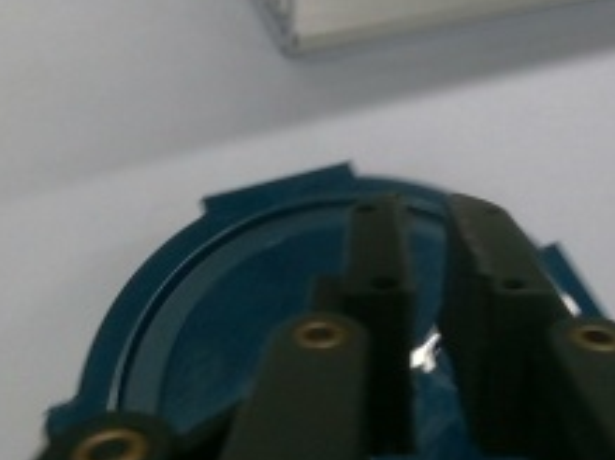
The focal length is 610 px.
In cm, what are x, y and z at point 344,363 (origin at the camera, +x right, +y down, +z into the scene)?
(0.4, 1.6, 7.2)

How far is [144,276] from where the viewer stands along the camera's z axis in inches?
6.94

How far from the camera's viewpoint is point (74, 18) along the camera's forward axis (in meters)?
0.34

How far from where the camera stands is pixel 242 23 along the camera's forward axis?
34.4 cm

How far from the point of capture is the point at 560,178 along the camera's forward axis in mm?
288

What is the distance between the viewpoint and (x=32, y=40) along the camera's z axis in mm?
333

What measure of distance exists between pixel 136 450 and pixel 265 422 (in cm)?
1.3

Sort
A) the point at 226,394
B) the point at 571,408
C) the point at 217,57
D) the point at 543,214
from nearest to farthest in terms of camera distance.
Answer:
the point at 571,408 → the point at 226,394 → the point at 543,214 → the point at 217,57

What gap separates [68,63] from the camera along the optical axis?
1.063 ft

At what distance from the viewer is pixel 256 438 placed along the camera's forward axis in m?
0.06

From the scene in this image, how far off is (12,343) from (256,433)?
8.16 inches

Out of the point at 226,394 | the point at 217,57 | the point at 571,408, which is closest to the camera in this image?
the point at 571,408

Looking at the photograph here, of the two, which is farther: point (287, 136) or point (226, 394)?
point (287, 136)

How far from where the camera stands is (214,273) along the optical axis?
17.9cm

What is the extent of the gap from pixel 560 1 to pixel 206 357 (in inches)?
12.46

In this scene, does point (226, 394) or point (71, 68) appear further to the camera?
point (71, 68)

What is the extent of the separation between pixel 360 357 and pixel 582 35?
0.34 meters

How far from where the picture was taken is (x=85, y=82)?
1.039ft

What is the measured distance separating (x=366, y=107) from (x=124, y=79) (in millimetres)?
120

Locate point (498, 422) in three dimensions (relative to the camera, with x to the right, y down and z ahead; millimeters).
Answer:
(26, 27, 80)

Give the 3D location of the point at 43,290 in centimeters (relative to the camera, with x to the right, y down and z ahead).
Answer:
(-10.2, 2.4, 25.2)

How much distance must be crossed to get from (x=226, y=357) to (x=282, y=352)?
9.7cm

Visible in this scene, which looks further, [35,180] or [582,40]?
[582,40]
